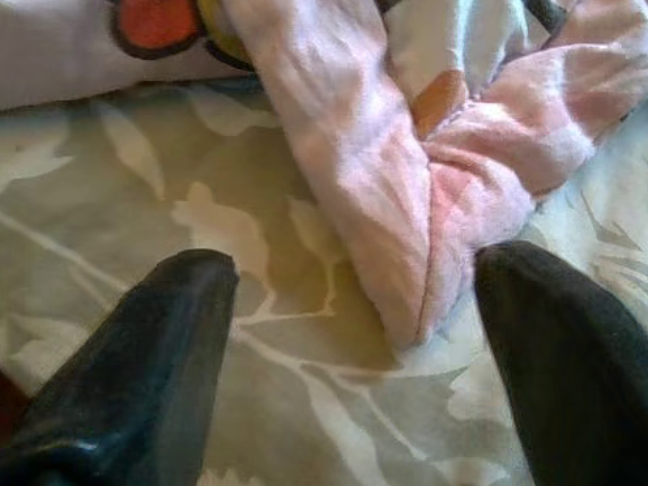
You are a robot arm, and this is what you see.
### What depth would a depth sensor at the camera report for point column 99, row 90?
18.5 cm.

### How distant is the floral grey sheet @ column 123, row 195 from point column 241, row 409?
8.5 cm.

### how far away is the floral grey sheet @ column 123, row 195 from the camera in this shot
18.6 cm.

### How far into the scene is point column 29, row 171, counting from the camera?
19.0 cm.

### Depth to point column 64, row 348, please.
18.4 cm.

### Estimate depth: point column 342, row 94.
15.2 cm.

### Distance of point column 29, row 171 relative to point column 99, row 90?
3.9 cm.

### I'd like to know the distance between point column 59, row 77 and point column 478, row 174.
14.0 cm.

